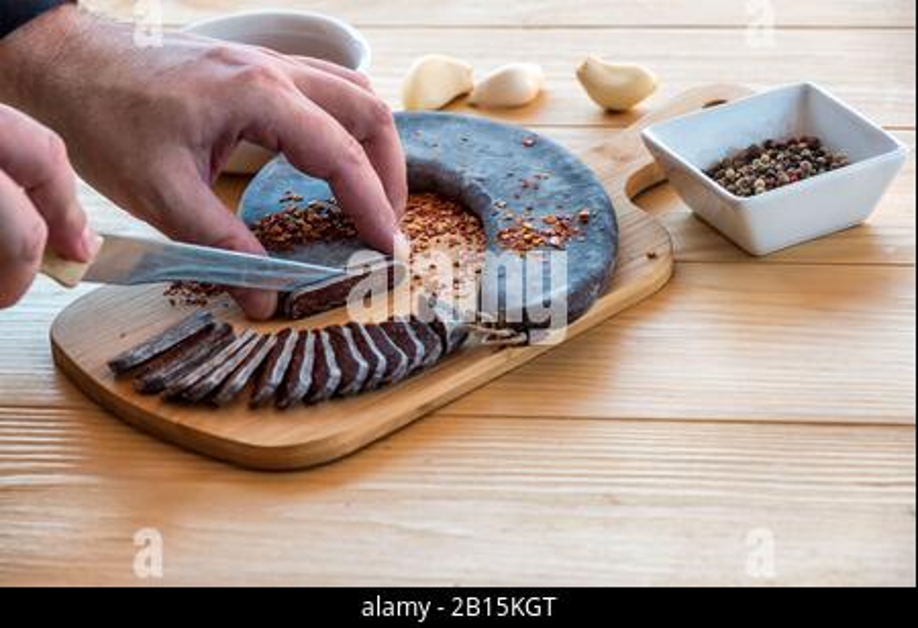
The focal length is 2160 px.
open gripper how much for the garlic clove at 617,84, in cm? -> 2.1cm
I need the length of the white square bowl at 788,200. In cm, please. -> 10.1cm
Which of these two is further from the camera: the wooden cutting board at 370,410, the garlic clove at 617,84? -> the garlic clove
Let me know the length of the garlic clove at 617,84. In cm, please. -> 3.6cm
